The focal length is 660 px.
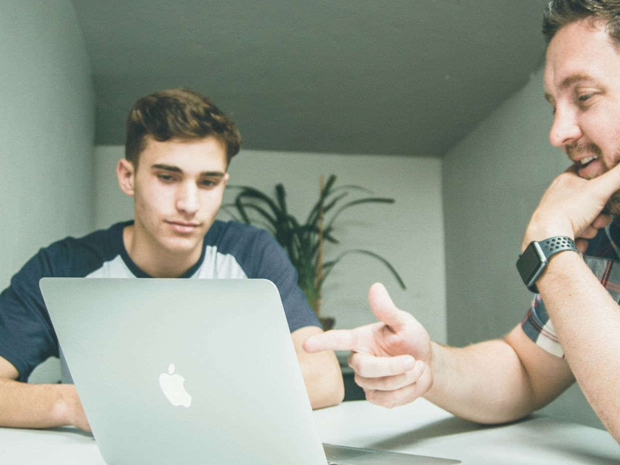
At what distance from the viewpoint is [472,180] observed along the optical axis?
409cm

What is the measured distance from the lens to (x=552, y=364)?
4.05ft

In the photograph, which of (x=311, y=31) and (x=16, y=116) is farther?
(x=311, y=31)

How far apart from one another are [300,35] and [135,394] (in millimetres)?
2569

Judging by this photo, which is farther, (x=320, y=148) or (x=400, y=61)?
(x=320, y=148)

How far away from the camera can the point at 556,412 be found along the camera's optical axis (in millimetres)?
2962

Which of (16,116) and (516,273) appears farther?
(516,273)

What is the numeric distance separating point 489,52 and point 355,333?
2.62 meters

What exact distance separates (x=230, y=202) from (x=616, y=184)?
11.5 ft

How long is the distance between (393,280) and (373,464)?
3814 mm

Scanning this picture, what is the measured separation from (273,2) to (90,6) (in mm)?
786

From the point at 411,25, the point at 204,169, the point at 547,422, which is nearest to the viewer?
the point at 547,422

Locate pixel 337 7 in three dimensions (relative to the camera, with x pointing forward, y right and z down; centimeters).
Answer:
(289, 13, -100)

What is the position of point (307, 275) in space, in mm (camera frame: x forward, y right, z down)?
(4175, -9, 269)

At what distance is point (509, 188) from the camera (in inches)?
138

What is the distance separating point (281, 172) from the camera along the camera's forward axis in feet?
14.9

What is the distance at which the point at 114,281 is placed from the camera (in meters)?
0.76

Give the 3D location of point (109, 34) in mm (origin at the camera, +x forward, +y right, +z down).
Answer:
(3129, -920, -914)

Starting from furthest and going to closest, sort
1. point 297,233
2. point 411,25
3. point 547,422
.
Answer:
point 297,233
point 411,25
point 547,422

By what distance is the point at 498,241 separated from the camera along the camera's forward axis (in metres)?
3.64

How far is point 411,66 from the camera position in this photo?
3378 millimetres

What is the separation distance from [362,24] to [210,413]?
8.49 ft

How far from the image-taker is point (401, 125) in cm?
416
